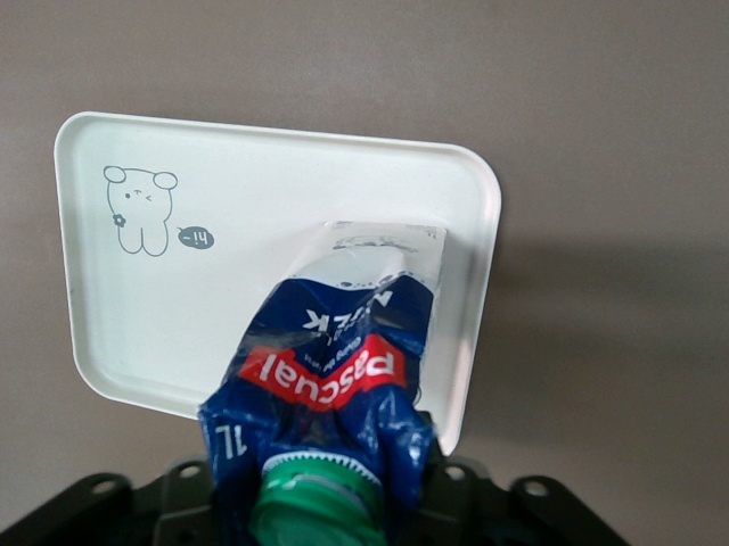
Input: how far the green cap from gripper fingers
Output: about 7.2 centimeters
